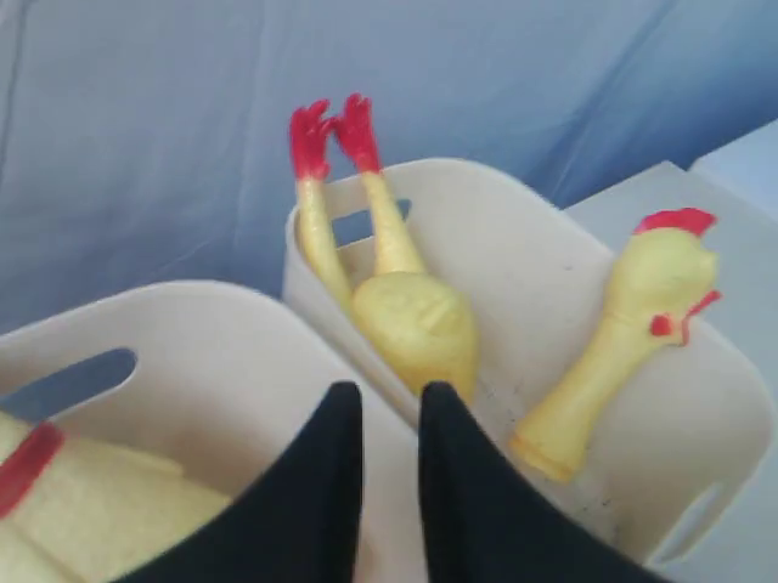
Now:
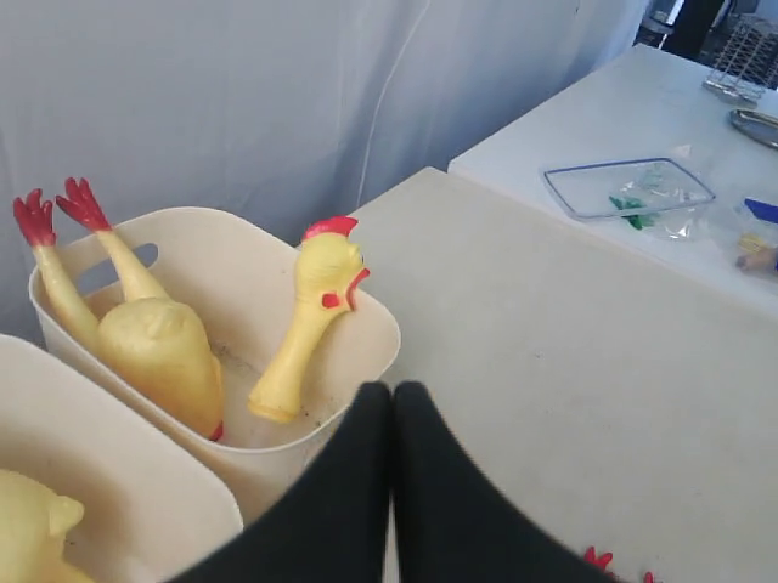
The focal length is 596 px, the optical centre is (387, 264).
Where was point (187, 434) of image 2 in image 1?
hidden
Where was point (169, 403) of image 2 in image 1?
hidden
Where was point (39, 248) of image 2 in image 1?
[307, 181]
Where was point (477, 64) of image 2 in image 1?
[729, 51]
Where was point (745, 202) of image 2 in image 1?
out of view
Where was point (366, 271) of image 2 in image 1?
[715, 294]
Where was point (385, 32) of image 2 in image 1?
out of view
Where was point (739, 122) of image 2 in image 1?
out of view
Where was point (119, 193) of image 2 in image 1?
hidden
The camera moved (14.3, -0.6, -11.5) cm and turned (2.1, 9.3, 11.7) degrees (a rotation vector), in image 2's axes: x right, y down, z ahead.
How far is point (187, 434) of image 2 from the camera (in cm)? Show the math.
Same point in image 1: hidden, so can't triangulate
Depth ~ 34.2 cm
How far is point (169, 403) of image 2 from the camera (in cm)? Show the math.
Same point in image 1: hidden, so can't triangulate
Depth ~ 43.7 cm
